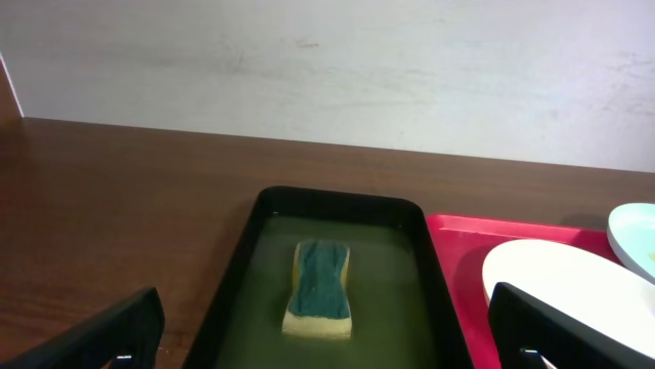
Which direction, right or left, would a robot push the white plate at (574, 280) to get it to the sponge?
Answer:
left
Does the red tray at (467, 236) sit right of your fingertips? True or false?
Answer:
true
To get to the red tray at (467, 236), what vertical direction in the photo does the sponge need to move in?
Answer:
up
Would a 0.5 m advance along the gripper axis leave the fingertips short of the level of the red tray at (467, 236)? True or false?
Answer:
false
